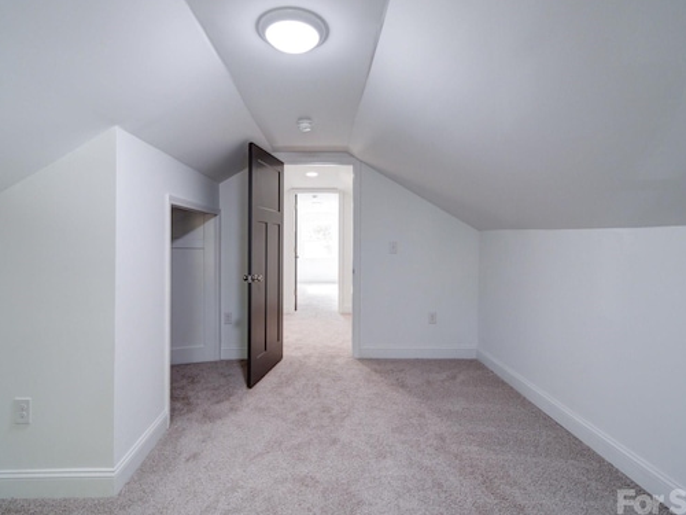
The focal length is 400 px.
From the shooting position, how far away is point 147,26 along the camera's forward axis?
138 cm

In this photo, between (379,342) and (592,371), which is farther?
(379,342)

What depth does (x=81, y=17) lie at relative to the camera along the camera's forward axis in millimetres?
1180

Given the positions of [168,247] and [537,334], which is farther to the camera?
[537,334]

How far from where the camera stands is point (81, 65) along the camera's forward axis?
1.37 metres

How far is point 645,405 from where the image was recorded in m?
2.06

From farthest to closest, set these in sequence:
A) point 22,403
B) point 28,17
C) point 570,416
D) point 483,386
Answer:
point 483,386 → point 570,416 → point 22,403 → point 28,17

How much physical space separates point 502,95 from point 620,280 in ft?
4.24

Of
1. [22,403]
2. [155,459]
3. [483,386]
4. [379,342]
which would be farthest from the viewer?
[379,342]

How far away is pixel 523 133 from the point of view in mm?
1815

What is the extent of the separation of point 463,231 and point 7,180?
3685 mm

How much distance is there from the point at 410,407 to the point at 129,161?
2.44 metres

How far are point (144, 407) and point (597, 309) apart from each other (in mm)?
2656

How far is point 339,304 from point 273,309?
2.81 metres

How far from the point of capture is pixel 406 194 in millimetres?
4100

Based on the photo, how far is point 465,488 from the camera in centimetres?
202

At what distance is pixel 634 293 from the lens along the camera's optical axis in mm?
2143

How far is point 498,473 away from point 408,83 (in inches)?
80.1

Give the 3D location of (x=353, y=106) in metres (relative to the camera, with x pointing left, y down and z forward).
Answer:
(-0.06, -1.01, 2.61)

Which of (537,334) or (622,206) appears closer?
(622,206)

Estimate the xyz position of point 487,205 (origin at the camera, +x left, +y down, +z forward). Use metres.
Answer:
(-1.10, -0.41, 3.11)

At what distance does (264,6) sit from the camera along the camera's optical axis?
4.77ft

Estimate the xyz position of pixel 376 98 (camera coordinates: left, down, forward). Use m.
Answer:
(-0.19, -0.94, 2.32)
